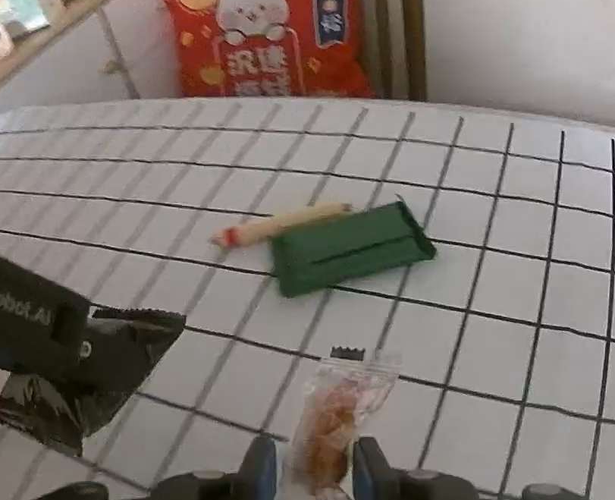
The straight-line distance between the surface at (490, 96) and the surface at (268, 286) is 35 inches.
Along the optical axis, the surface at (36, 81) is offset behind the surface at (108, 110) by 7 inches.
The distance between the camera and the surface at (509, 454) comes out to 9 inches.
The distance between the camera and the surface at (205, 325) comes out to 12 inches.
